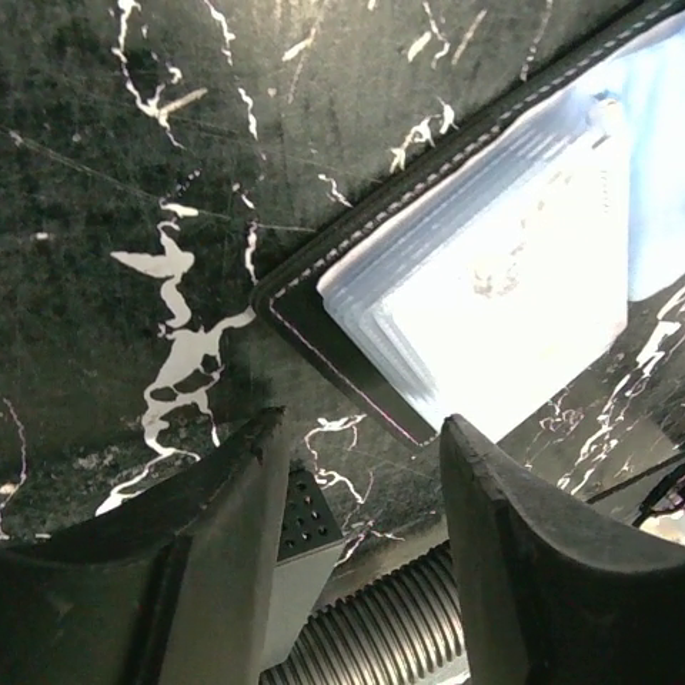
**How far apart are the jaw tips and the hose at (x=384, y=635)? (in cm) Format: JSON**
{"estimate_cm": 15.0}

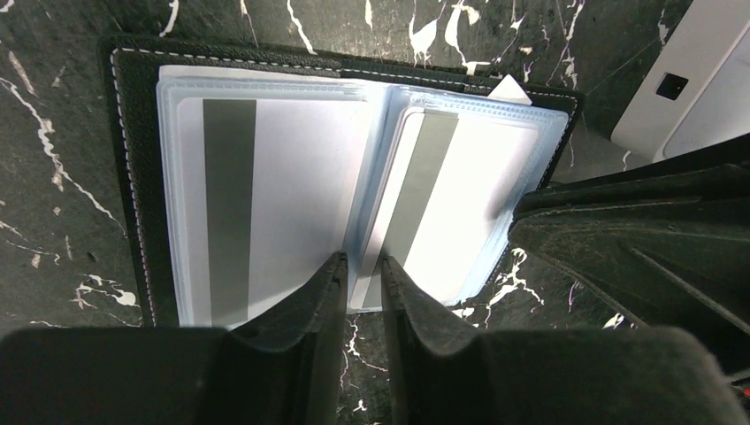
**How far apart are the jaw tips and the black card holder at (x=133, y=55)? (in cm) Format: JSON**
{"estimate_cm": 9.7}

